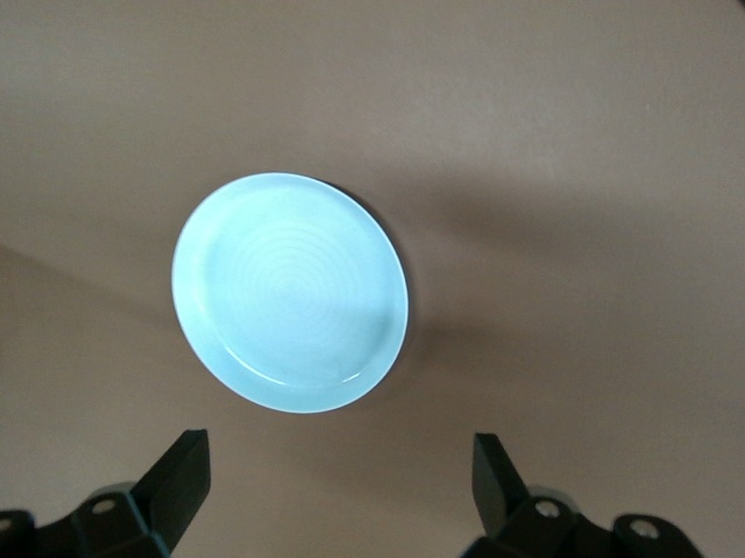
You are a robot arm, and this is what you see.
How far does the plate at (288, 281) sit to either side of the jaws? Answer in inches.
2.1in to the left or so.
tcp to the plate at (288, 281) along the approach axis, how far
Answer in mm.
About 184mm along the axis.
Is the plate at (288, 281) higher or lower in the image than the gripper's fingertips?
The plate at (288, 281) is higher in the image.
